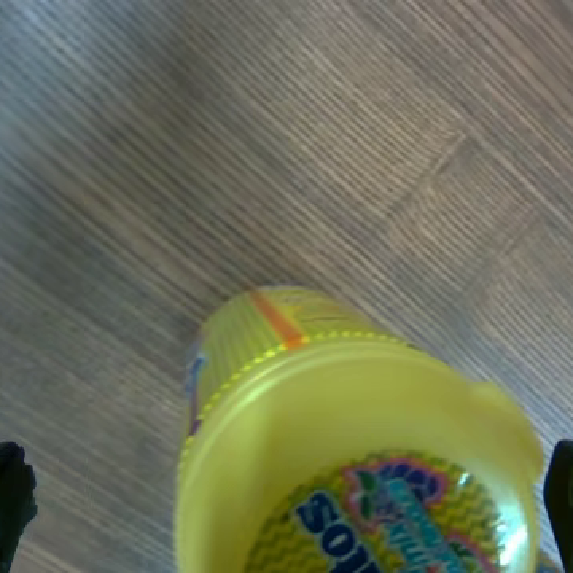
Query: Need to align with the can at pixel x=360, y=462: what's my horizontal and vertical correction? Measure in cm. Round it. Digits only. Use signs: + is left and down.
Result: -1, -2
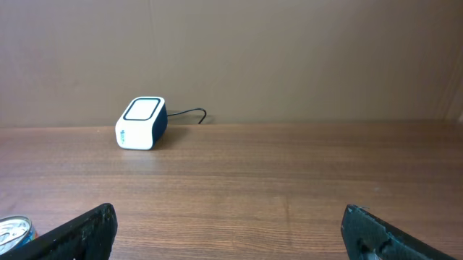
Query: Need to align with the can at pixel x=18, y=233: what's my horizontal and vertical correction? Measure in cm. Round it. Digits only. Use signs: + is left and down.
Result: 26, 17
